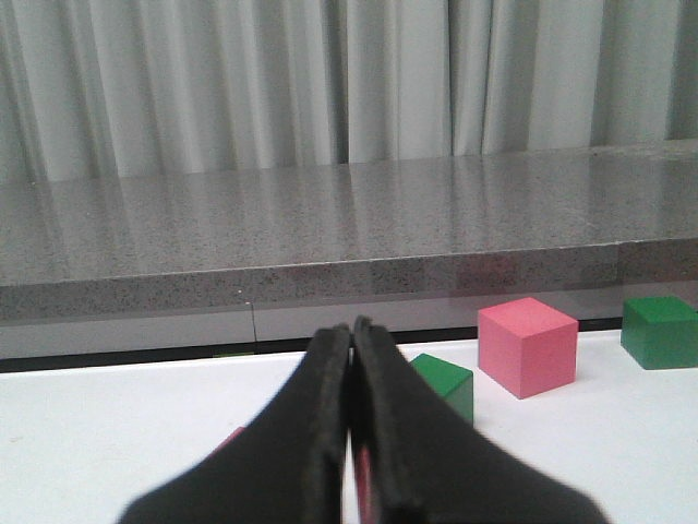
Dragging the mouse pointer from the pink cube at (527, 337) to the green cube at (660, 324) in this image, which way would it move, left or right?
Right.

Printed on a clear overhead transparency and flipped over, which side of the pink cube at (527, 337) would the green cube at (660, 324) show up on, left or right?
Left.

